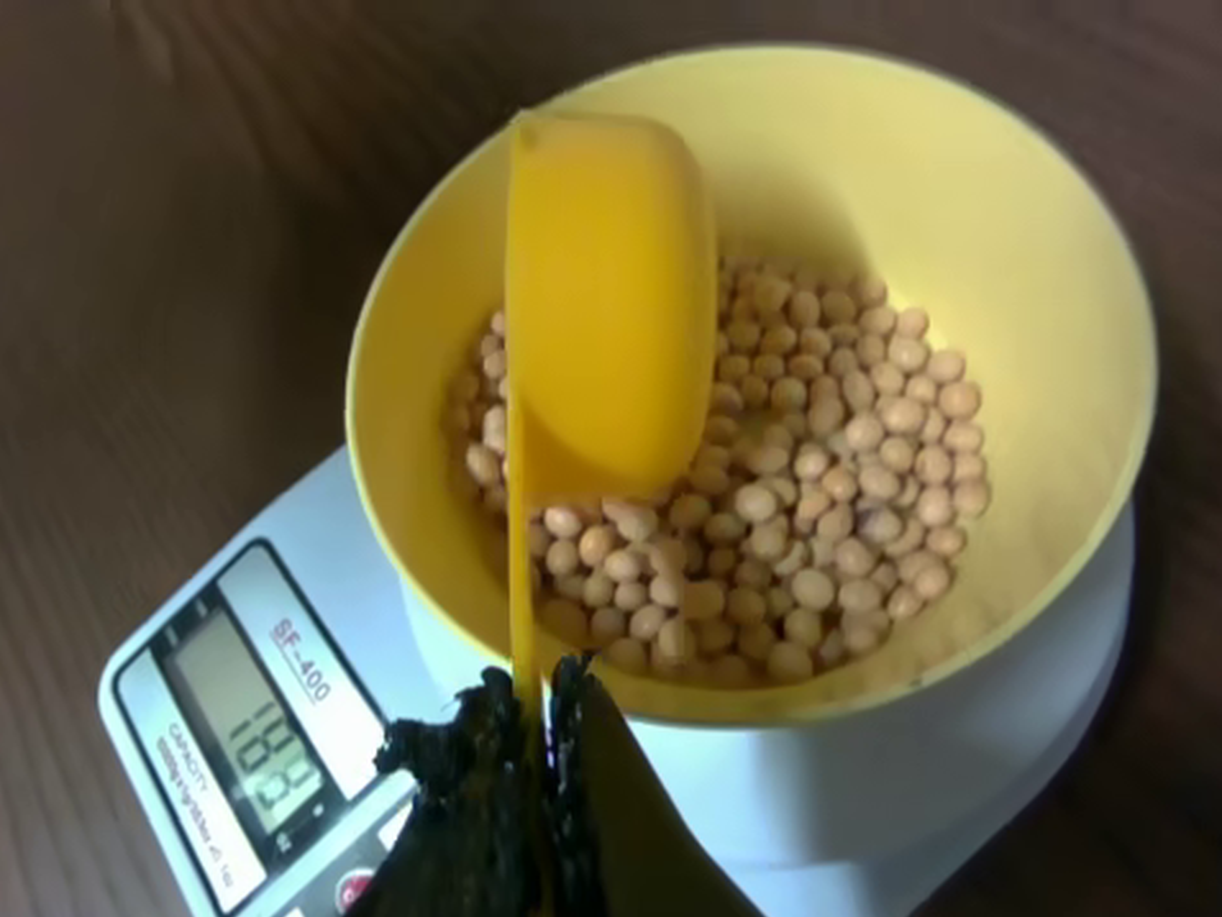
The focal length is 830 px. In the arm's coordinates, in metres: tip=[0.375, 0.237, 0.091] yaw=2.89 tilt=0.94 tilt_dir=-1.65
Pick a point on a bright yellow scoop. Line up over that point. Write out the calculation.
Bright yellow scoop: pixel (598, 308)
Where the gripper would land: (611, 828)
Offset right in the image ≈ 0.013 m
Offset up in the image ≈ 0.055 m
Image right, in the arm's axes = (cos(yaw), sin(yaw)) = (cos(2.89), sin(2.89)) = (-0.969, 0.249)
Image up, in the arm's axes = (-sin(yaw), cos(yaw)) = (-0.249, -0.969)
Move = offset right * image right + offset up * image up = 0.013 * (-0.969, 0.249) + 0.055 * (-0.249, -0.969) = (-0.026, -0.050) m
Goal = tip + move = (0.375, 0.237) + (-0.026, -0.050) = (0.349, 0.187) m
Length of the move = sqrt((-0.026)^2 + (-0.050)^2) = 0.056 m
Lined up before moving (within 0.02 m)? 0.056 >= 0.02, so no
